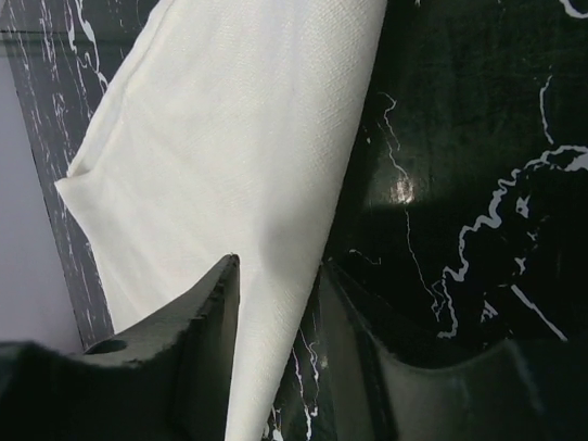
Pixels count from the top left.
Which has more distance from the camera: point column 540, row 84 or point column 148, row 211? Answer in a sentence. Answer: Comparing point column 148, row 211 with point column 540, row 84, the object at greater depth is point column 148, row 211.
How much larger is the depth of point column 21, row 50 than that of point column 474, row 322, in metres? Roughly is fine. Answer in a sentence. Answer: The range offset of point column 21, row 50 beyond point column 474, row 322 is 0.37 m.
Depth reading at point column 48, row 13, in metres? Roughly is fine. Answer in a sentence. Answer: The z-distance from the camera to point column 48, row 13 is 0.36 m.
Distance of point column 506, row 115 from the lens, in metres? Roughly is fine. Answer in a sentence. Answer: Along the camera's viewing axis, point column 506, row 115 is 0.09 m out.
Estimate the distance that separates point column 474, row 322 and point column 540, row 84. (Unit: metres) Roughly is fine. Answer in a sentence. Answer: Measured point to point, point column 474, row 322 and point column 540, row 84 are 0.06 m apart.
Estimate the camera's range to point column 561, row 323. (Unit: metres) Roughly is fine. Answer in a sentence. Answer: The distance between the camera and point column 561, row 323 comes out to 0.10 m.
Can you measure point column 21, row 50 to point column 506, row 115, in metres? Roughly is fine. Answer in a sentence. Answer: Going straight from point column 21, row 50 to point column 506, row 115 covers 0.57 m.
